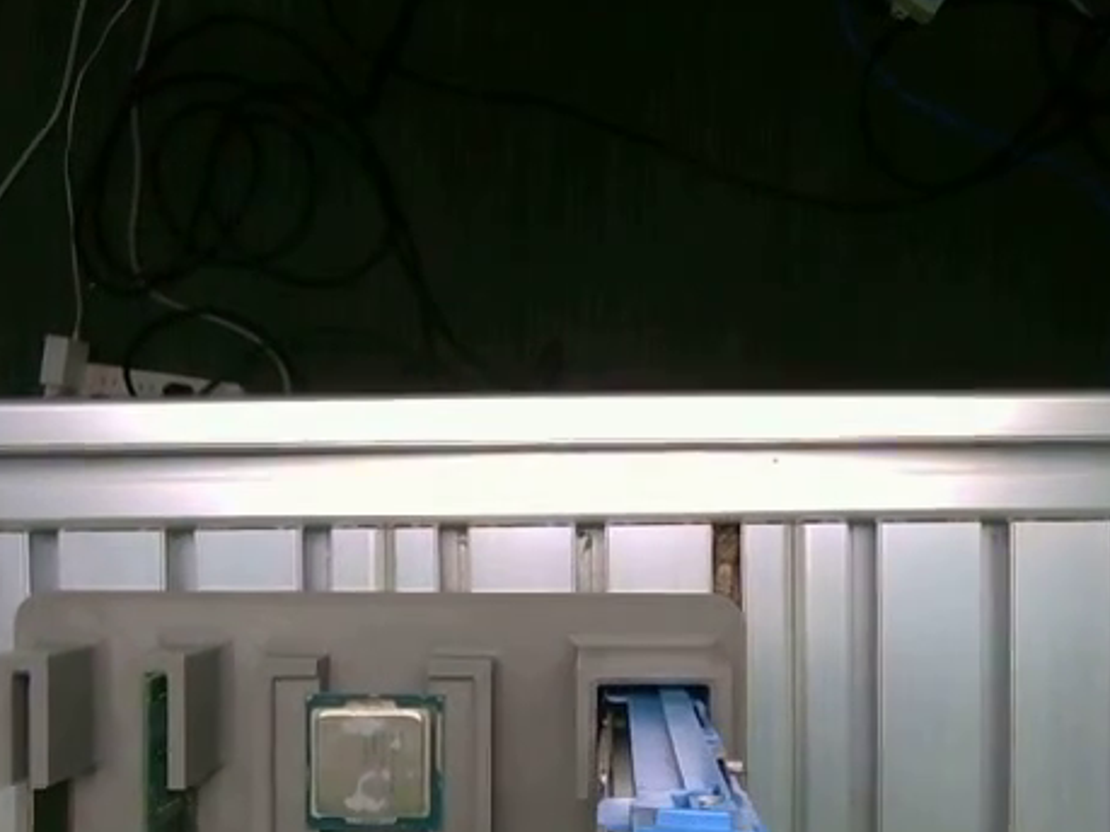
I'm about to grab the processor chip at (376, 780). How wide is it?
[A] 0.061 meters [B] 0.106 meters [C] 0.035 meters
C
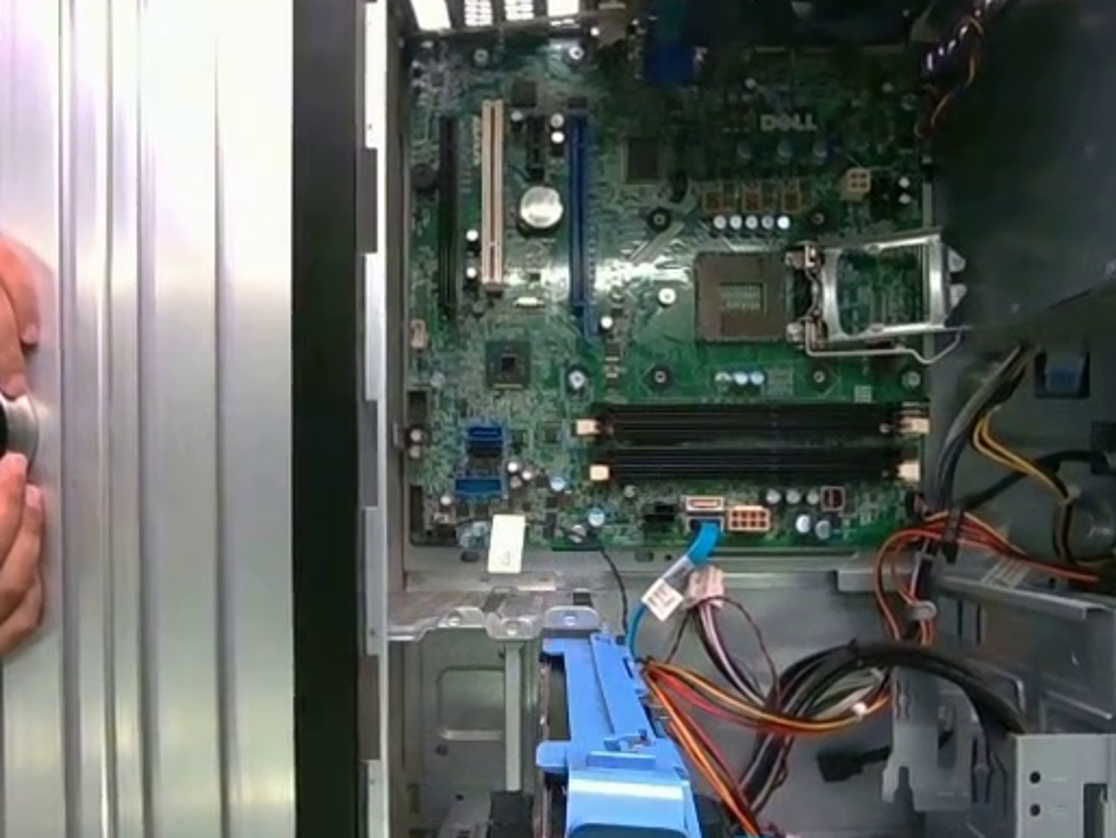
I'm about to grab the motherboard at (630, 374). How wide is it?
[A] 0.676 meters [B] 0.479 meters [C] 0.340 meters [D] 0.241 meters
D
